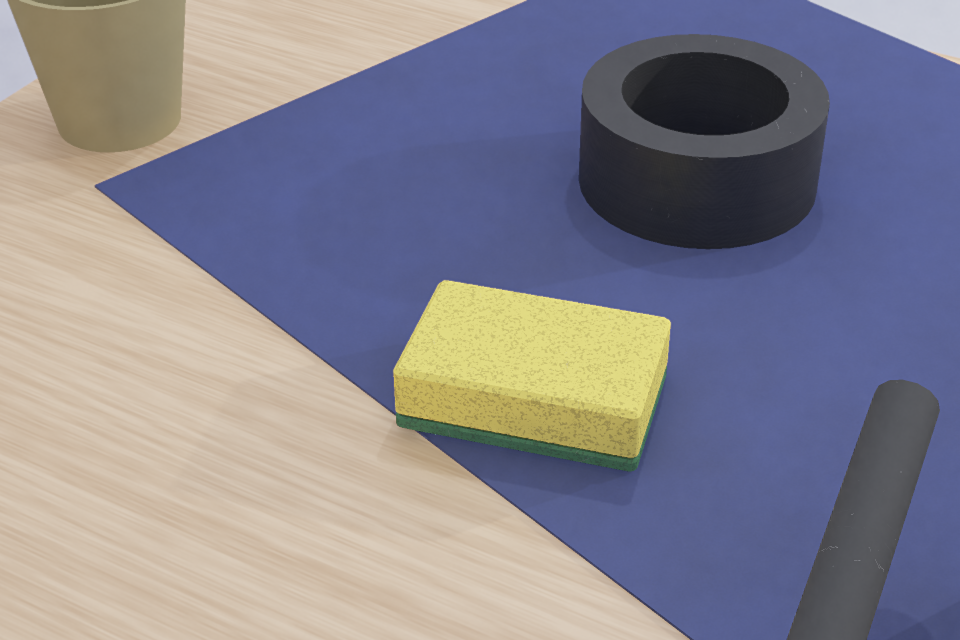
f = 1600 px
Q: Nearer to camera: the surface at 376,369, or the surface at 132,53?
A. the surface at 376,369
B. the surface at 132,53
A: A
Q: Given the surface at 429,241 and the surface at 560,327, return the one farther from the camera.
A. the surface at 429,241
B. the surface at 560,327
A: A
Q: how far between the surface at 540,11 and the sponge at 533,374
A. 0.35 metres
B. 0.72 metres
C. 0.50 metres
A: A
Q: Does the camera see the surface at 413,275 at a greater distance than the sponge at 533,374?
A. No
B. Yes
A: B
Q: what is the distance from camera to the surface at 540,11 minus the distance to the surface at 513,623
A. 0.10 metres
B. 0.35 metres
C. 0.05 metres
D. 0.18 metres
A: B
